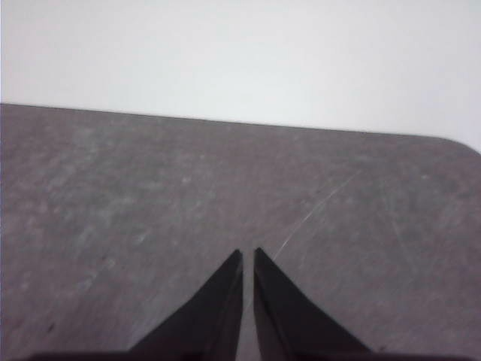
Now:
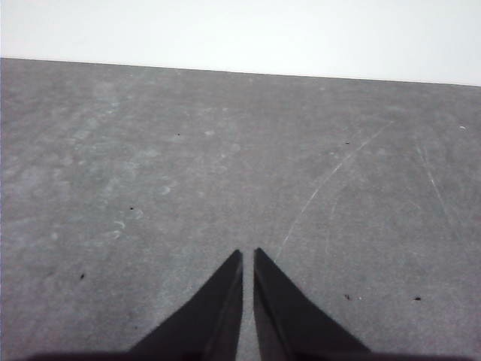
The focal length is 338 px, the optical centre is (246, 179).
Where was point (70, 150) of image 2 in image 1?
[45, 197]
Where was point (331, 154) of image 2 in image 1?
[303, 202]
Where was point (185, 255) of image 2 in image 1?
[156, 306]
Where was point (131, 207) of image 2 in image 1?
[104, 257]
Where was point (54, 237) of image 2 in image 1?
[24, 287]
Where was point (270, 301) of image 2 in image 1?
on the gripper
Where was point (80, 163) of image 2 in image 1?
[55, 210]
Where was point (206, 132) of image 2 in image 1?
[183, 179]
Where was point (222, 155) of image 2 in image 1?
[198, 202]
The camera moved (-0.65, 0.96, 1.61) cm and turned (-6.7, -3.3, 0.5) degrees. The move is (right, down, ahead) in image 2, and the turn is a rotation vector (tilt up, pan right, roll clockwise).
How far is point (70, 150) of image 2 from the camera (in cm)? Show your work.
In image 1: (45, 197)
Lens distortion: small
With the camera's turn undone = (45, 197) rotated by (6.7, 3.3, -0.5) degrees = (70, 159)
Disparity in y = 159 - 150 = 9 px, too small to triangulate
Estimated depth: about 40.0 cm
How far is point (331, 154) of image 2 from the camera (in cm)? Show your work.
In image 1: (303, 202)
Lens distortion: small
With the camera's turn undone = (303, 202) rotated by (6.7, 3.3, -0.5) degrees = (323, 162)
Disparity in x = 323 - 331 = -8 px, too small to triangulate
Estimated depth: about 43.2 cm
